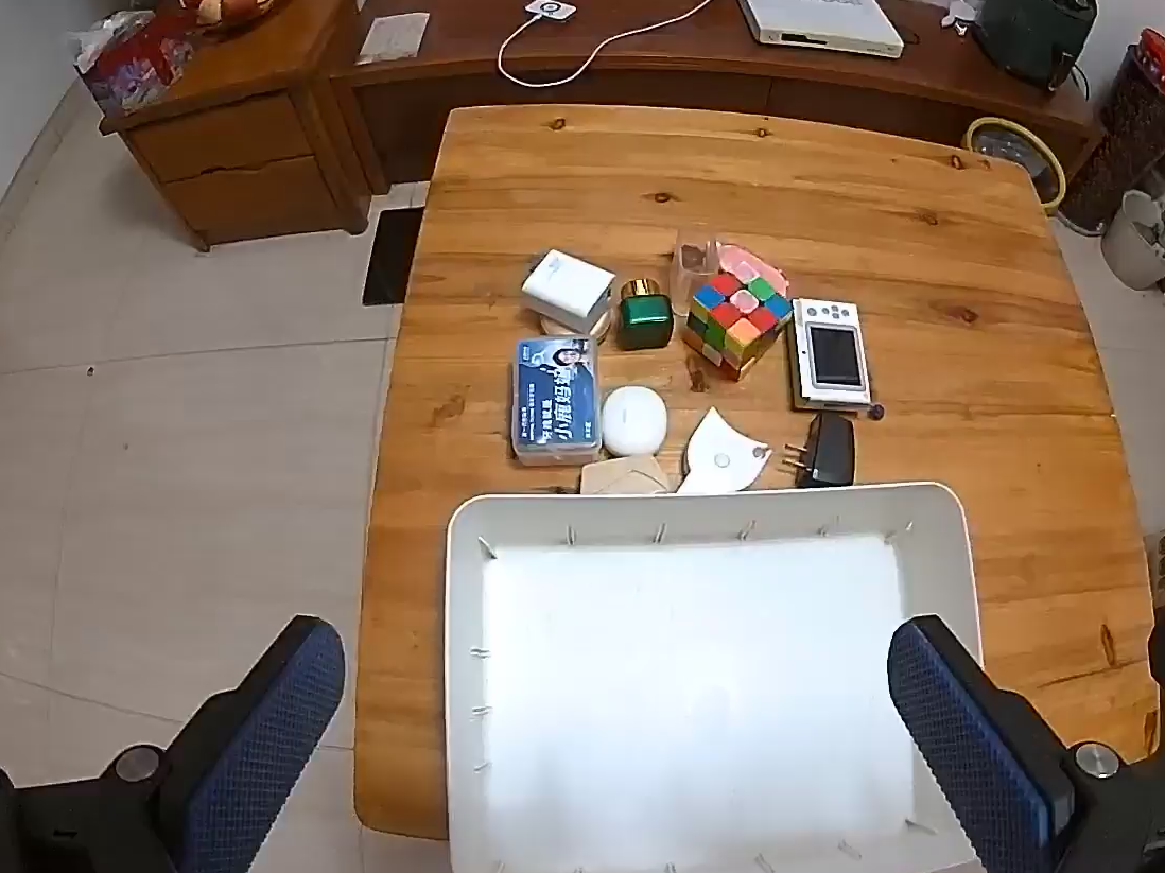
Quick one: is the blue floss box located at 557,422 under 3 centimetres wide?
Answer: no
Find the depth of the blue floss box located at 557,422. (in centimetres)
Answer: 42.8 centimetres
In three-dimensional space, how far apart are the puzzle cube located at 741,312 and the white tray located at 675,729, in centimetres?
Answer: 28.3 centimetres
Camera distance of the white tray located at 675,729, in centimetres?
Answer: 38.6 centimetres
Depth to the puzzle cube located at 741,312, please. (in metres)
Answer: 0.442 metres
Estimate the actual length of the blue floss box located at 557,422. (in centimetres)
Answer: 8.9 centimetres
